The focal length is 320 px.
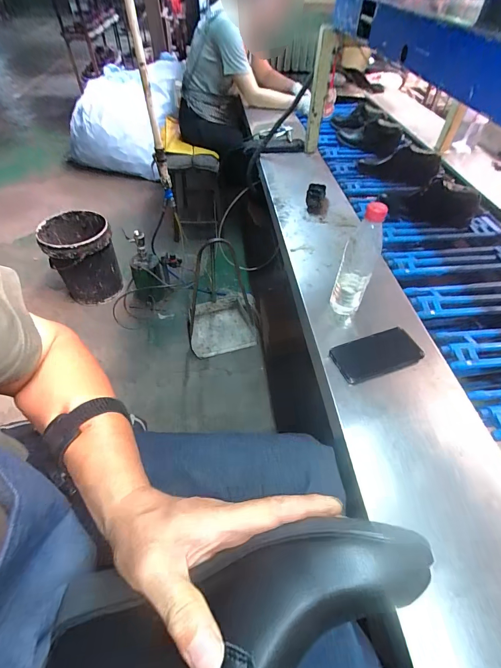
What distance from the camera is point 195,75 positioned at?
1775 mm

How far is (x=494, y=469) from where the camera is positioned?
488mm

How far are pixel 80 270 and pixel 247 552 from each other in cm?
179.6

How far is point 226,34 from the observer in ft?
5.274

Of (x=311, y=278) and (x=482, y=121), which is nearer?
(x=311, y=278)

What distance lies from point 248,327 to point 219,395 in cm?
40.3

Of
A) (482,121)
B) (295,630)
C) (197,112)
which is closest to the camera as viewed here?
(295,630)

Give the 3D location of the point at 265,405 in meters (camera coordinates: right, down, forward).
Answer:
(0.068, 0.316, 1.412)

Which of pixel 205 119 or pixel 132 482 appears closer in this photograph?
pixel 132 482

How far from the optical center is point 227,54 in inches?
68.43

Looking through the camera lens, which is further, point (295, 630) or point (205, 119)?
point (205, 119)

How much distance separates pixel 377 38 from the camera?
757 mm

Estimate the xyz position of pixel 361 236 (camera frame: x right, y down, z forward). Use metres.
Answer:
(0.197, -0.173, 0.567)

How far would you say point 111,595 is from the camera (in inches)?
9.13

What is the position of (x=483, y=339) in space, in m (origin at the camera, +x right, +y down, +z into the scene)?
(0.518, 0.013, 0.712)

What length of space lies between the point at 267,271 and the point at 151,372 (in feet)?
3.263

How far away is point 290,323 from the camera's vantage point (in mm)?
1521

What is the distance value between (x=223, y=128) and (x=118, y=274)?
112.5 cm

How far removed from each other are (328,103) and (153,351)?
4.372 ft

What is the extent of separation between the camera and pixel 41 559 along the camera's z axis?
10.15 inches

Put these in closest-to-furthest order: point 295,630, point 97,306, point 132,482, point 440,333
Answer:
point 295,630 < point 132,482 < point 440,333 < point 97,306

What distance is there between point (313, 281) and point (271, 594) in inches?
26.03

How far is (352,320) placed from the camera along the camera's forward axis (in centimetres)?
68.9
